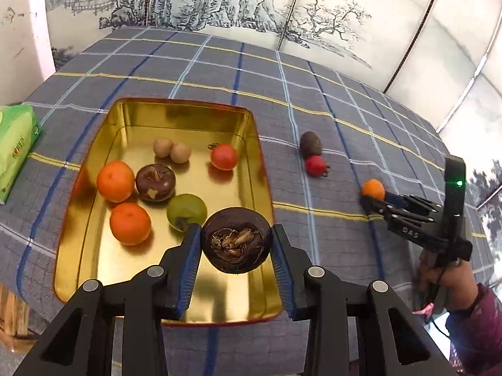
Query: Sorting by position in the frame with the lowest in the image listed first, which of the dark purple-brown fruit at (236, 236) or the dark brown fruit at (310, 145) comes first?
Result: The dark purple-brown fruit.
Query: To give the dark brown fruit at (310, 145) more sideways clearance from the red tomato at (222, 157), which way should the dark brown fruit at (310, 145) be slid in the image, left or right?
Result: Right.
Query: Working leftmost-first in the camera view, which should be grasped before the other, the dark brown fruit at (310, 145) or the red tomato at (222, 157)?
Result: The red tomato.
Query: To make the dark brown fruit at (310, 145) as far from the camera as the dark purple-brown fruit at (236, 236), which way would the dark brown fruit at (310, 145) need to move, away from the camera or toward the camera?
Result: Toward the camera.
